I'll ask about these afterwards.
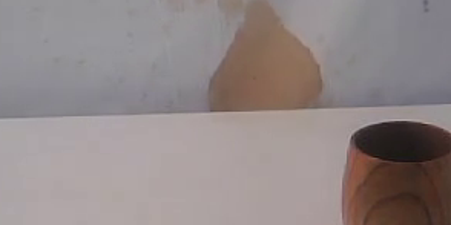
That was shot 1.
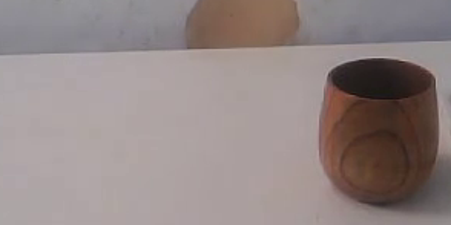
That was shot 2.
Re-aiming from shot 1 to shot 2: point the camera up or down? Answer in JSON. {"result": "down"}
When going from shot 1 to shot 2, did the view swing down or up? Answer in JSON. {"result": "down"}
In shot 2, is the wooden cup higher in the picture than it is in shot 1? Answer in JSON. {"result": "yes"}
